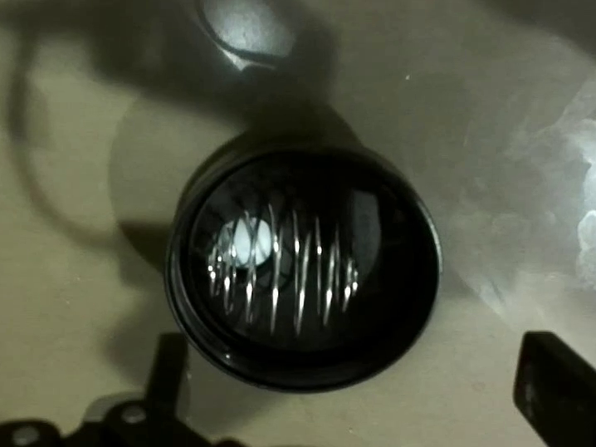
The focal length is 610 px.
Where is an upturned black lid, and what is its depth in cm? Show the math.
Location: (305, 374)
Edge pixels: (205, 357), (393, 168)
Size in pixels = sqrt((393 - 205)^2 + (357 - 168)^2) = 267 px
True size: about 9.4 cm
Distance = focal length * true size / size in pixels = 610 * 9.4 / 267 = 21.5 cm
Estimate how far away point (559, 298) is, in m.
0.256
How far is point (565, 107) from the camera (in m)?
0.219
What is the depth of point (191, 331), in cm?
22.3
